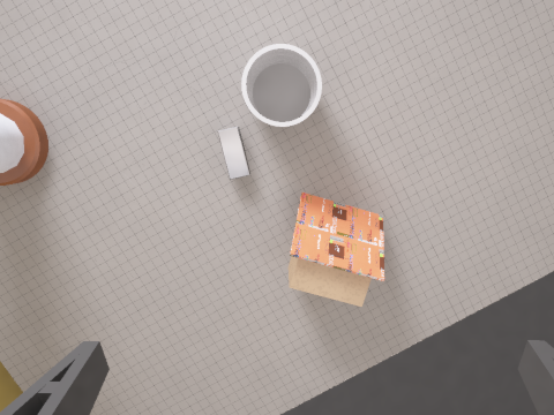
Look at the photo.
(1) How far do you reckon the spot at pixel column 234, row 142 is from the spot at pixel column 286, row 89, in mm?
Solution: 80 mm
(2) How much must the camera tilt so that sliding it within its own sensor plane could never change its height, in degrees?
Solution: 10 degrees
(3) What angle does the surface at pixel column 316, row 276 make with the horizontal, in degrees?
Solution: 0 degrees
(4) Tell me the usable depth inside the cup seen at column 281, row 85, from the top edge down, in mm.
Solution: 72 mm
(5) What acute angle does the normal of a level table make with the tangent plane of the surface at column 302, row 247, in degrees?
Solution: 35 degrees
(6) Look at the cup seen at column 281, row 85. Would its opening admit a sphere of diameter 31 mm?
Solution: yes
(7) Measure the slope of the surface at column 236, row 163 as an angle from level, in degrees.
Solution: 0 degrees
